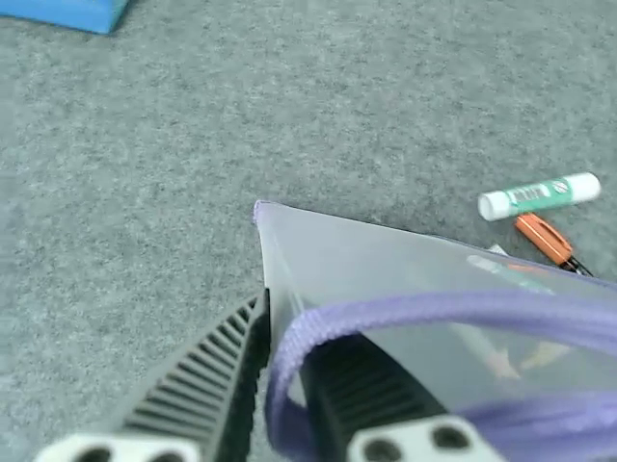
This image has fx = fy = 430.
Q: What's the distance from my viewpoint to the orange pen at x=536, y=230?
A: 30.7 centimeters
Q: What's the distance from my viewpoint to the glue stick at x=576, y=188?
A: 30.9 centimeters
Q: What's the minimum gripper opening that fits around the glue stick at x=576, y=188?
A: 1.8 centimeters
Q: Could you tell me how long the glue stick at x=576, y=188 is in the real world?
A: 8.5 centimeters
